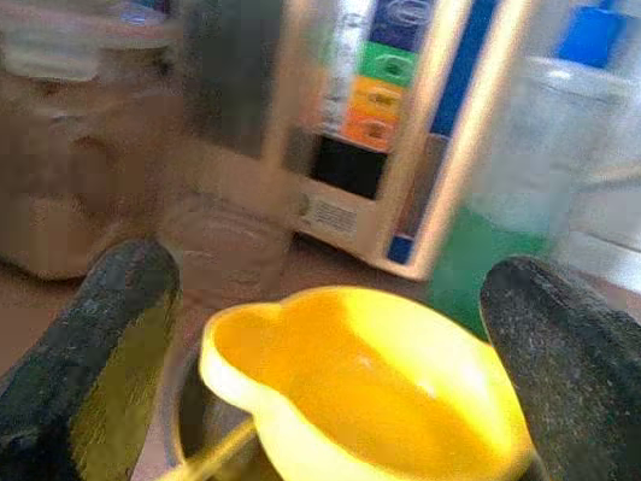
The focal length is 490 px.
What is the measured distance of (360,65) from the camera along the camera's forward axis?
29.2 cm

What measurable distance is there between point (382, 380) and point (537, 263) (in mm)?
152

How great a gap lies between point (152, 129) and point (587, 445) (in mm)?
253

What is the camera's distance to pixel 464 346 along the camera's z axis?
225 mm

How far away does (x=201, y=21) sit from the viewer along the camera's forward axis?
252 millimetres

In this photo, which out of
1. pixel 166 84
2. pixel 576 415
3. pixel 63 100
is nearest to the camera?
pixel 576 415

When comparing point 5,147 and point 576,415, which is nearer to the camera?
point 576,415

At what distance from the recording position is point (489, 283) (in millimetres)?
100

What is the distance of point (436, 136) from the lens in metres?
0.293

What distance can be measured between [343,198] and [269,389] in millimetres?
180

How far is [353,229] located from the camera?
33.4 centimetres

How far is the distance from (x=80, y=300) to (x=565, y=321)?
7.7 cm

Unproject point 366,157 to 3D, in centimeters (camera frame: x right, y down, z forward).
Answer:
(2.9, -5.3, 31.1)

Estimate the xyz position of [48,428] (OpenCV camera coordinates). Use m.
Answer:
(-0.031, 0.022, 0.054)

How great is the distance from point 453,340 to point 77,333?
0.191 m

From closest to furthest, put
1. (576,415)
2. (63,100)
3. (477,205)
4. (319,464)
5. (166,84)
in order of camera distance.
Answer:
(576,415), (319,464), (63,100), (166,84), (477,205)

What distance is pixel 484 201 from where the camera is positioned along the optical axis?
0.294 metres

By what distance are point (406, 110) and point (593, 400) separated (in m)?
0.246

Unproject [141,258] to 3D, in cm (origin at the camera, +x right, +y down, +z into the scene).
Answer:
(-3.4, 0.3, 8.9)

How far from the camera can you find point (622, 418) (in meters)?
0.064

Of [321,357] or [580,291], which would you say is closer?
[580,291]

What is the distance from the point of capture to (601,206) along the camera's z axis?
447 millimetres

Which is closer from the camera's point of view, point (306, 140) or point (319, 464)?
point (319, 464)
